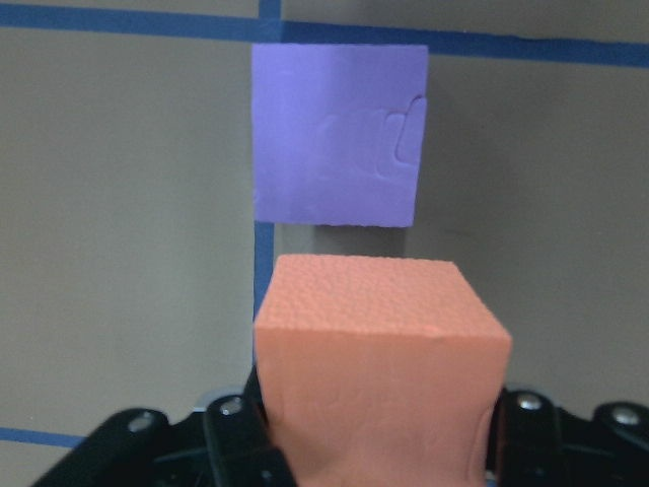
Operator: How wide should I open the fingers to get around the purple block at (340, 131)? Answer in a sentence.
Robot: The purple block at (340, 131) measures 2.3 in across.
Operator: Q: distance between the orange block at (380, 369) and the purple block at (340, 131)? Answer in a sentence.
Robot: The real-world distance between the orange block at (380, 369) and the purple block at (340, 131) is approximately 3.5 in.
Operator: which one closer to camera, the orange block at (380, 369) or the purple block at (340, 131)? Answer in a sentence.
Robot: Weighing the orange block at (380, 369) against the purple block at (340, 131) for camera distance, the nearer is the orange block.
